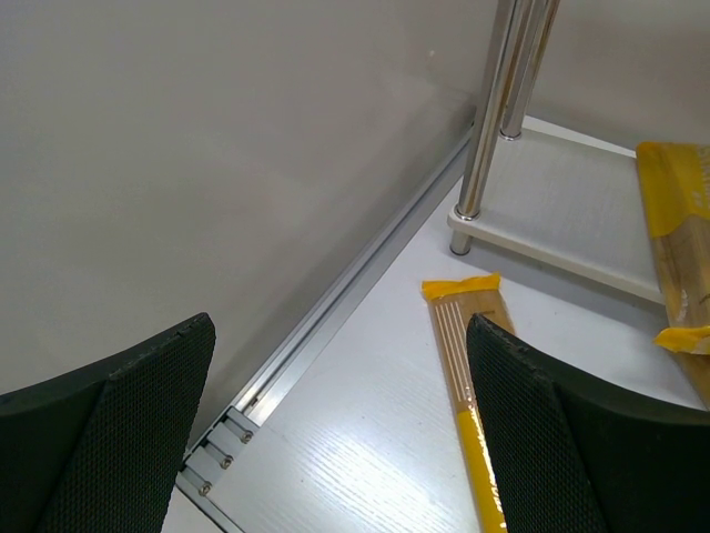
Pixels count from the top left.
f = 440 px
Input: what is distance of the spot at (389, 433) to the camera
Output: Around 423 millimetres.
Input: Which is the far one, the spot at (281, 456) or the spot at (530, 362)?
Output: The spot at (281, 456).
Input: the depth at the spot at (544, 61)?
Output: Around 654 millimetres.
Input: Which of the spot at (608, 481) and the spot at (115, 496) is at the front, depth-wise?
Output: The spot at (608, 481).
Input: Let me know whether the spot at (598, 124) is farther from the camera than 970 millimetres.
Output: Nope.
